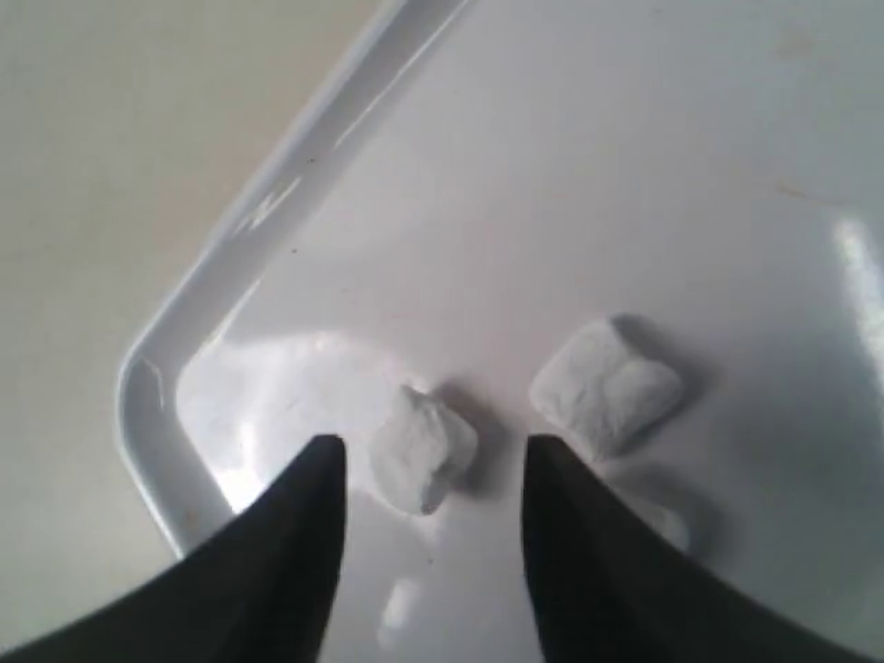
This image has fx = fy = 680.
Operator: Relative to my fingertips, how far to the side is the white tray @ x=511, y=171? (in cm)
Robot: 2.1 cm right
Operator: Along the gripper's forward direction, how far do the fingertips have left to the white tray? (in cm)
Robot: 7.8 cm
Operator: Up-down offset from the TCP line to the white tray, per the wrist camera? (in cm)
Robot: 4.2 cm up
